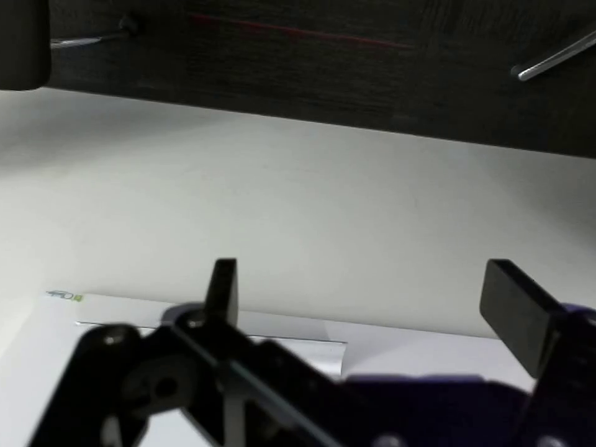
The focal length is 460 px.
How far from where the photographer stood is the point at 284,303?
667 millimetres

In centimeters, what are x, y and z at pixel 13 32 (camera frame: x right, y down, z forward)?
(-49.9, -33.5, 77.2)

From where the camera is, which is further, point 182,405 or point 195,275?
point 195,275

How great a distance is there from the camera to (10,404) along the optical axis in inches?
18.27

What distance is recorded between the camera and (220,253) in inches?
29.01

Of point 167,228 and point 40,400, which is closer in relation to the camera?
point 40,400

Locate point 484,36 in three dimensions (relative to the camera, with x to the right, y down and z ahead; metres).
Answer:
(0.505, -0.508, 1.273)

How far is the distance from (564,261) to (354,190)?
0.418 m

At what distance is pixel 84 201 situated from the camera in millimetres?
797

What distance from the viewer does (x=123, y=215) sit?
781 mm

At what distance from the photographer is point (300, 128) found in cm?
122.2

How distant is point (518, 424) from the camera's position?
0.077m

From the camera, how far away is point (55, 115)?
105.6cm

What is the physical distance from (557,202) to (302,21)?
78.3 centimetres

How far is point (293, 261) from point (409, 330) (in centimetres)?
21.5

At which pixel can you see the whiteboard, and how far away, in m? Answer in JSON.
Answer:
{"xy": [406, 354], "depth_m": 0.604}

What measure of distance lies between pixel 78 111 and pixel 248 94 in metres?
0.476

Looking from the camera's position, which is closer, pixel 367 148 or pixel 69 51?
pixel 367 148
